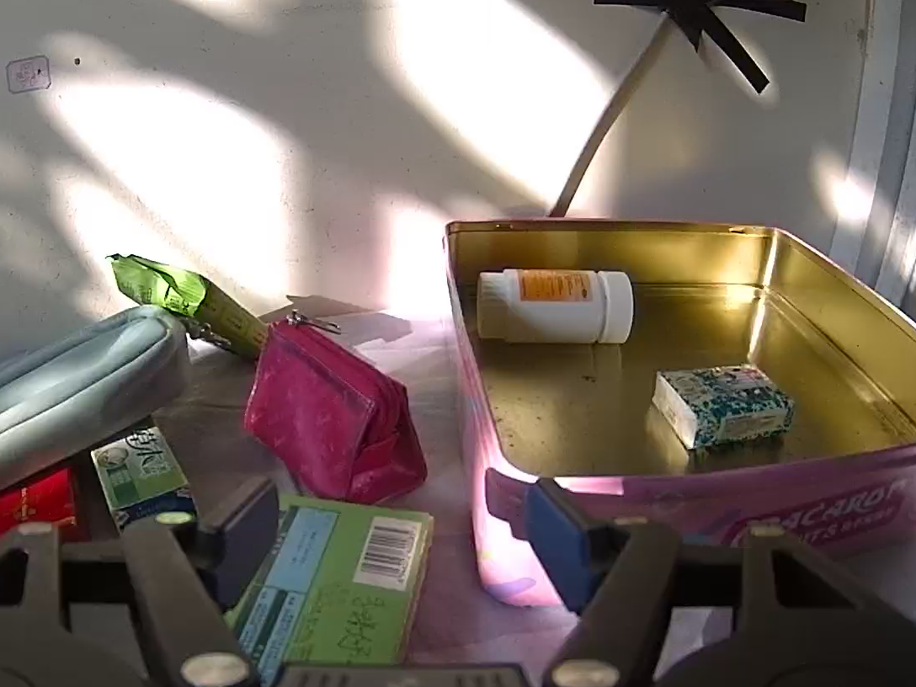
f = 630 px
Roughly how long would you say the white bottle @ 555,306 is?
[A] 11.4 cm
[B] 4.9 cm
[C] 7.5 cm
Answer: A
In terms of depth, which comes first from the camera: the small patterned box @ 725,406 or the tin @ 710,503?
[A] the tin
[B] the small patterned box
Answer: A
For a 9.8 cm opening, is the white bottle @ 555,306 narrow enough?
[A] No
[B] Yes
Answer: B
